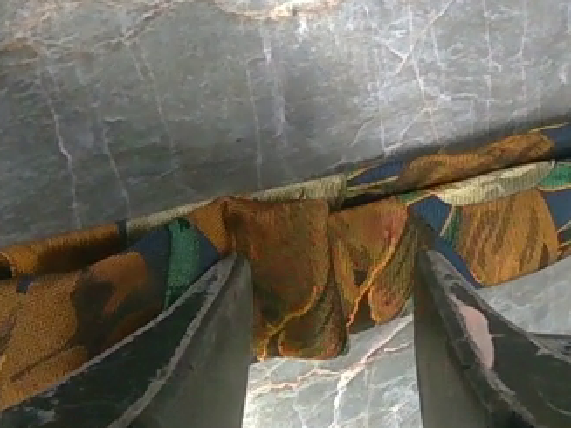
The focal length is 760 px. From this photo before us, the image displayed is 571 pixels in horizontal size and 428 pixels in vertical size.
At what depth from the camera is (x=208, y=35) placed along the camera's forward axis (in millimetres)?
141

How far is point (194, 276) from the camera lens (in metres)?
0.146

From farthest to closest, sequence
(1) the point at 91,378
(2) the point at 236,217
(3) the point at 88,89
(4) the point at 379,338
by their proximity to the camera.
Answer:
(4) the point at 379,338, (2) the point at 236,217, (3) the point at 88,89, (1) the point at 91,378

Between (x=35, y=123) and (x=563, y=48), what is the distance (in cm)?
14.4

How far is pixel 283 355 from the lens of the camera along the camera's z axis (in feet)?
0.549

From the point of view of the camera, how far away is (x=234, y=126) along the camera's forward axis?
0.152 m

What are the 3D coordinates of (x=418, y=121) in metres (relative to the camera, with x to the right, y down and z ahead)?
(0.032, -0.023, 0.181)

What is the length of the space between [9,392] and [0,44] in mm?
57

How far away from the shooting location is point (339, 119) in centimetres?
16.7

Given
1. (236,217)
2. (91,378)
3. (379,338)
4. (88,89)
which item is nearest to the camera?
(91,378)

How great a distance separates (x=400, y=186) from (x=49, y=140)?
8.5cm

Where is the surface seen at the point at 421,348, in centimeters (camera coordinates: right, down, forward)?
(2.4, 2.3, 13.1)

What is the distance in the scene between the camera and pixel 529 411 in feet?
0.242

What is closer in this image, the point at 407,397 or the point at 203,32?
the point at 203,32

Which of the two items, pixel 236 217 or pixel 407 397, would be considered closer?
pixel 236 217

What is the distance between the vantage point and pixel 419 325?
132 millimetres

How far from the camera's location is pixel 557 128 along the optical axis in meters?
0.211

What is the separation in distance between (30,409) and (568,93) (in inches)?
7.10

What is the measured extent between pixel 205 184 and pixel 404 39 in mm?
57

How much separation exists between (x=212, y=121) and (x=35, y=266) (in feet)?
0.138

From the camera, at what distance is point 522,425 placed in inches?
2.64

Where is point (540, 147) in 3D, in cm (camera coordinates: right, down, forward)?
(7.2, -1.9, 20.7)

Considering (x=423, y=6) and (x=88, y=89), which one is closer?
(x=88, y=89)
